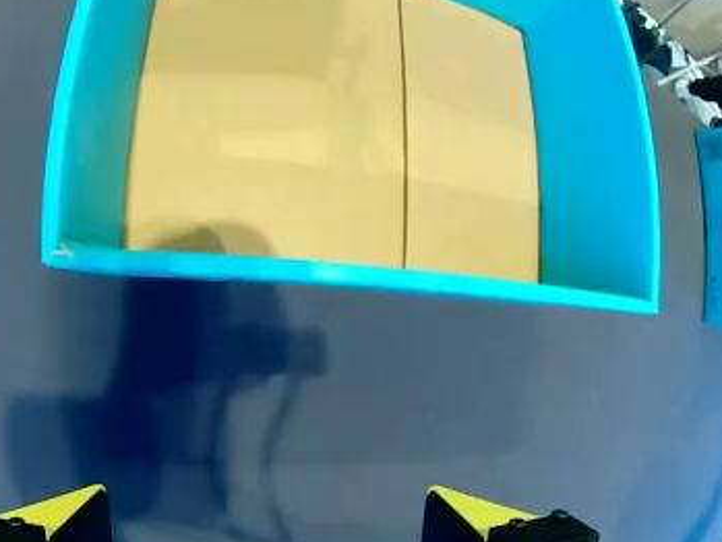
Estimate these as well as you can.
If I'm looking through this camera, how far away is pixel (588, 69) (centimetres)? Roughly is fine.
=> It's about 32 centimetres away.
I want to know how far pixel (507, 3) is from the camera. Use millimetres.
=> Roughly 363 millimetres from the viewpoint.
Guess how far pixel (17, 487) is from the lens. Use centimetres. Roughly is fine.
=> 24 centimetres, roughly.
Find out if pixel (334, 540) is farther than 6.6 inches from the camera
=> yes
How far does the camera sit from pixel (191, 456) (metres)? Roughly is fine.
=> Its depth is about 0.29 metres.
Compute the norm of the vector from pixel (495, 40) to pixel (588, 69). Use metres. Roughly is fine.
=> I'd say 0.11 metres.
